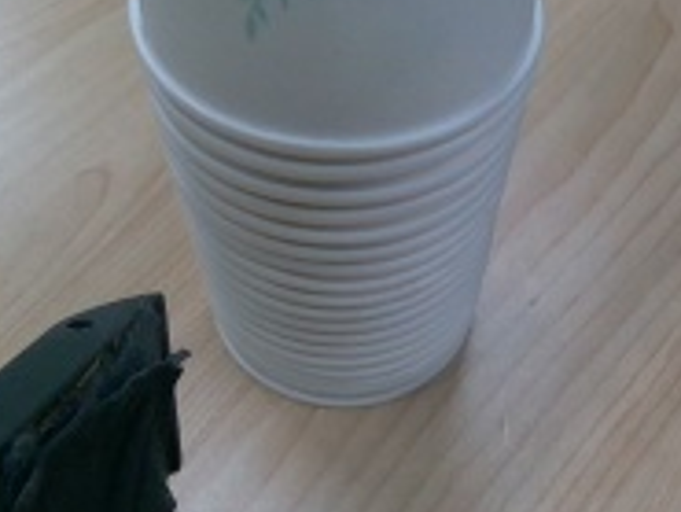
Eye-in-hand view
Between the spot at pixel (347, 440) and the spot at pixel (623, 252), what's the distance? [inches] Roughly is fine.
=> 4 inches
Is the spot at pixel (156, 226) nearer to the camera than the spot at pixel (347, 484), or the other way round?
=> The spot at pixel (347, 484)
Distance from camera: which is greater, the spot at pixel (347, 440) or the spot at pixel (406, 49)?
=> The spot at pixel (347, 440)
